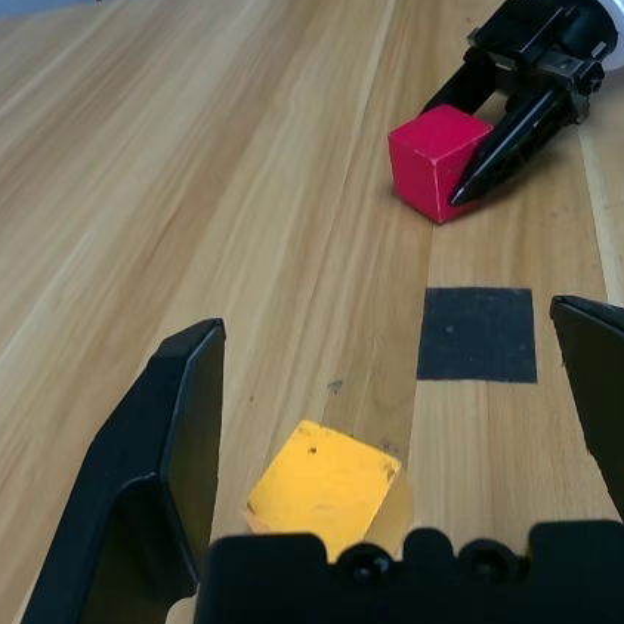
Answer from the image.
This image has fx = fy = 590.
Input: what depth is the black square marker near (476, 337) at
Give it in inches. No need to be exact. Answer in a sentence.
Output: The camera sees the black square marker near (476, 337) at a depth of 10in.
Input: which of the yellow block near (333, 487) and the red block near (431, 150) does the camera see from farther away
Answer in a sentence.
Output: Between the yellow block near (333, 487) and the red block near (431, 150), the object deeper in the scene is the red block.
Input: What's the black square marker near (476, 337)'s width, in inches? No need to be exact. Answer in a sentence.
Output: A grasp on the black square marker near (476, 337) requires a jaw opening of about 2in.
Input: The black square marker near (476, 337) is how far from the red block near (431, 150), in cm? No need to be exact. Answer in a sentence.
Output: The distance separating the red block near (431, 150) and the black square marker near (476, 337) is roughly 10cm.
